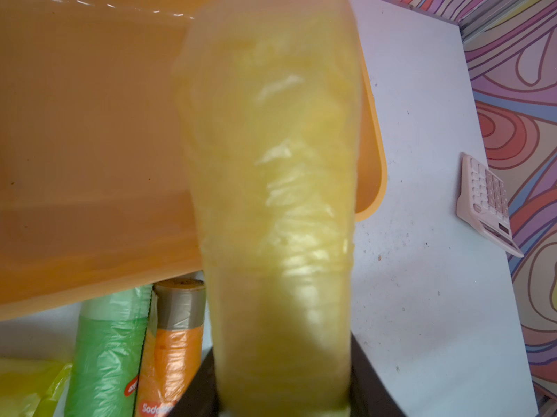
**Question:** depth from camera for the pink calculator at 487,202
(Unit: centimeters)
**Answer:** 39.1

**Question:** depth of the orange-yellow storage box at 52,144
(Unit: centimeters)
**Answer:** 18.8

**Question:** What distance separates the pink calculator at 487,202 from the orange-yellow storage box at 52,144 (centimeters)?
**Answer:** 57.2

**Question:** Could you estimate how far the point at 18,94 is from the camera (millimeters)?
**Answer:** 182

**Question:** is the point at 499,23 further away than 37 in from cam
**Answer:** no

